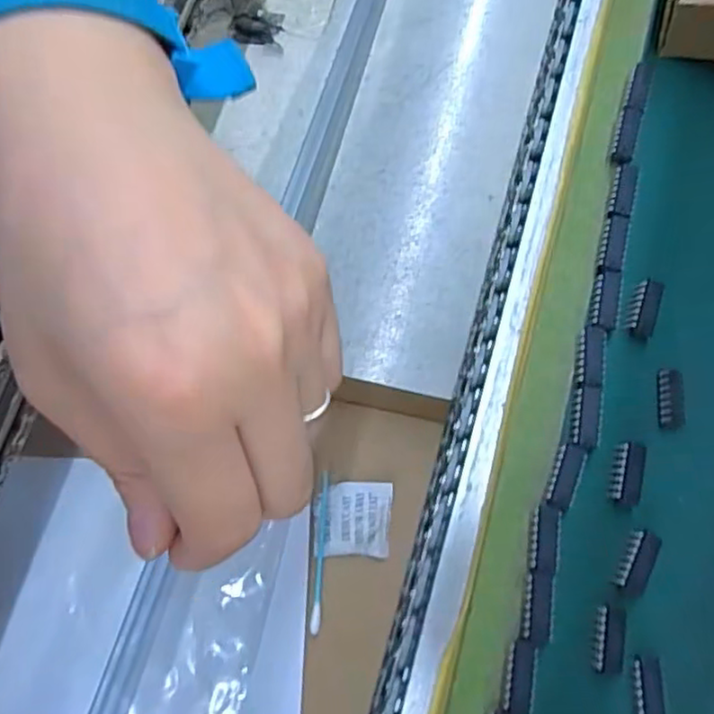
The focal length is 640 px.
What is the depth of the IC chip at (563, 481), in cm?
19.3
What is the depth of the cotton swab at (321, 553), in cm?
29.6
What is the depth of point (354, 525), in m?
0.293
